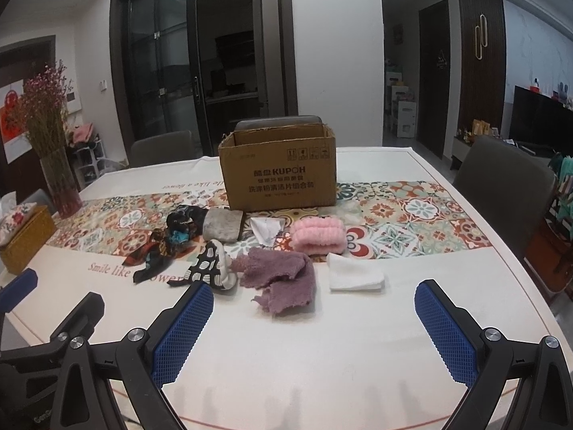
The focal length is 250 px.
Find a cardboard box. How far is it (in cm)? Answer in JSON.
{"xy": [273, 167], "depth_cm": 47.6}
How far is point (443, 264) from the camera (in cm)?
36.4
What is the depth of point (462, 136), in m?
2.252
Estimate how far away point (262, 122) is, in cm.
94.5
